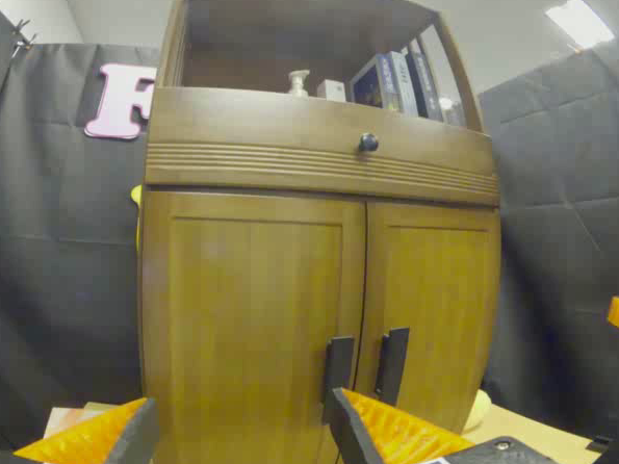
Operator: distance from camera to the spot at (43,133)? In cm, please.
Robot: 76.6 centimetres
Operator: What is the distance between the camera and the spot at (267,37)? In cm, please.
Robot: 69.7 centimetres
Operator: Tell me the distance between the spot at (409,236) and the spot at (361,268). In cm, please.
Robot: 7.5 centimetres
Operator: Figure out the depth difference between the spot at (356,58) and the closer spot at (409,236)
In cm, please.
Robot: 42.2 centimetres
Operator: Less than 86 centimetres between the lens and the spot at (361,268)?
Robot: yes
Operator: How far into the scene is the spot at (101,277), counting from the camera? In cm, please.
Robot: 82.1 centimetres
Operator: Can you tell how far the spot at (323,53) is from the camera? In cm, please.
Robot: 77.2 centimetres
